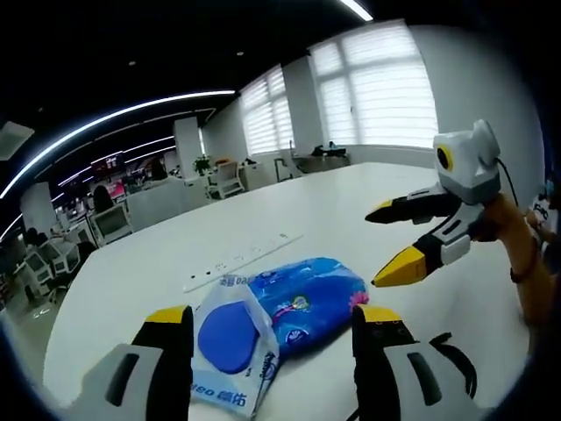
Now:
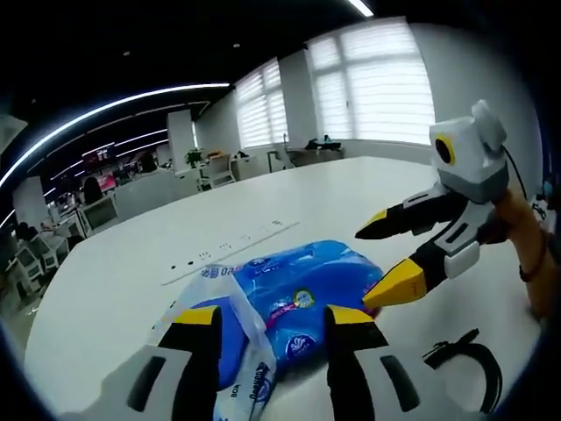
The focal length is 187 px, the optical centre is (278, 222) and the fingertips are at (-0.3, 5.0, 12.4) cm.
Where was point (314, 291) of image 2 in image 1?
[309, 297]
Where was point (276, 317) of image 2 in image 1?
[279, 316]
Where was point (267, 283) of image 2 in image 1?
[273, 291]
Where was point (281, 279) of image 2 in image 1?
[284, 288]
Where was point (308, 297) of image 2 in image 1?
[304, 301]
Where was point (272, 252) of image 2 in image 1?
[278, 265]
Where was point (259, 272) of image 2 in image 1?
[267, 283]
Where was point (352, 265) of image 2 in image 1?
[340, 277]
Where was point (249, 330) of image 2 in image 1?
[260, 326]
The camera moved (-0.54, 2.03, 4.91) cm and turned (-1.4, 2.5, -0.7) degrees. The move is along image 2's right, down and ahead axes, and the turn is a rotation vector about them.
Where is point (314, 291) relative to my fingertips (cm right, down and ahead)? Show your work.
In image 1: (309, 297)
Lens distortion: small
Without the rotation = (309, 297) rotated by (1.4, -2.5, 0.7) degrees = (300, 292)
Disparity in x = 300 - 314 = -14 px
Pixels from centre = 300 - 278 = 22 px
Depth = (focal length × move right - pixels from centre × move ahead) / disparity = (187 × (-0.54) - 22 × 4.91) / (-14) = (-100.98 - 108.02) / (-14) = -209 / (-14) = 14.9 cm
Right of the camera ≈ 3.1 cm
Down from the camera ≈ 5.9 cm
Offset = (right, down, depth) - fingertips = (3.1, 5.9, 14.9) - (-0.3, 5.0, 12.4) = (3.4, 0.9, 2.5) cm
Would the fingertips close on that exact spot? no
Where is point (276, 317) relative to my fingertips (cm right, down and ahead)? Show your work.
In image 1: (279, 316)
Lens distortion: small
Without the rotation = (279, 316) rotated by (1.4, -2.5, 0.7) degrees = (270, 310)
Disparity in y = 310 - 317 = -7 px, too small to triangulate
Estimated depth ≈ 12.1 cm
Right of the camera ≈ -0.1 cm
Down from the camera ≈ 6.8 cm
Offset = (right, down, depth) - fingertips = (-0.1, 6.8, 12.1) - (-0.3, 5.0, 12.4) = (0.2, 1.8, -0.3) cm
Would the fingertips close on that exact spot? maybe
